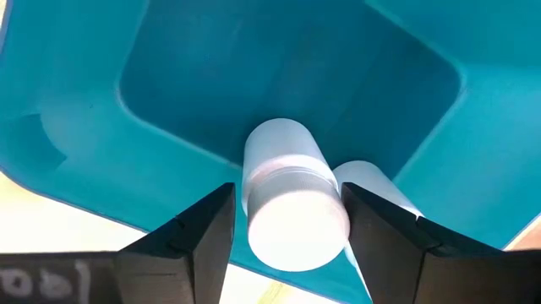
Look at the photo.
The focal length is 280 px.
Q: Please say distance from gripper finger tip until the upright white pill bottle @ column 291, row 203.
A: Straight-line range from the fingertips to the upright white pill bottle @ column 291, row 203: 0.024 m.
